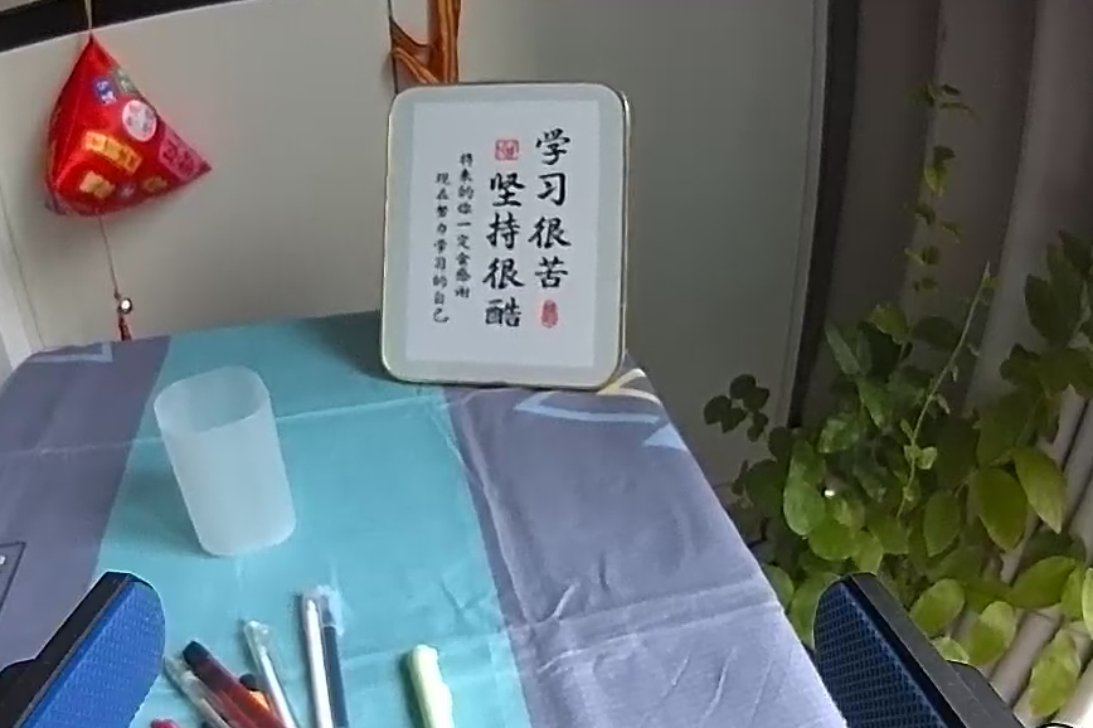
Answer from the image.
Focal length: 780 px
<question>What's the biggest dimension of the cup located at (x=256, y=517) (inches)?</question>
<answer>4.4 in.</answer>
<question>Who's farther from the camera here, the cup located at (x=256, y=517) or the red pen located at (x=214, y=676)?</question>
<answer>The cup.</answer>
